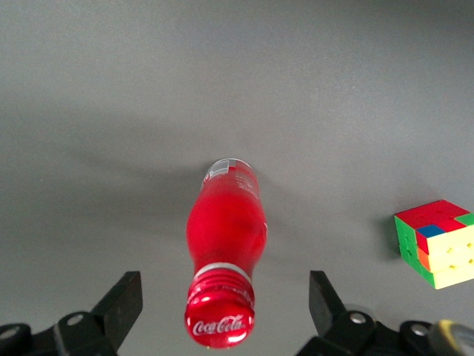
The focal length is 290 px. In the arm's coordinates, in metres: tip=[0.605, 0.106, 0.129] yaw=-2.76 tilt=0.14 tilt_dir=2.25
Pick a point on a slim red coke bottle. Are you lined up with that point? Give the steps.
Slim red coke bottle: pixel (224, 253)
Where the gripper would land: (222, 276)
Error right in the picture: about 0.002 m
Error up in the picture: about 0.022 m
Picture right, in the arm's axes = (cos(yaw), sin(yaw)) = (cos(-2.76), sin(-2.76)) = (-0.928, -0.372)
Picture up, in the arm's axes = (-sin(yaw), cos(yaw)) = (0.372, -0.928)
Move = error right * picture right + error up * picture up = 0.002 * (-0.928, -0.372) + 0.022 * (0.372, -0.928) = (0.006, -0.021) m
Target = tip + move = (0.605, 0.106) + (0.006, -0.021) = (0.611, 0.085) m
Distance to move = sqrt(0.006^2 + (-0.021)^2) = 0.022 m
Lined up (within 0.02 m)? 0.022 >= 0.02, so no
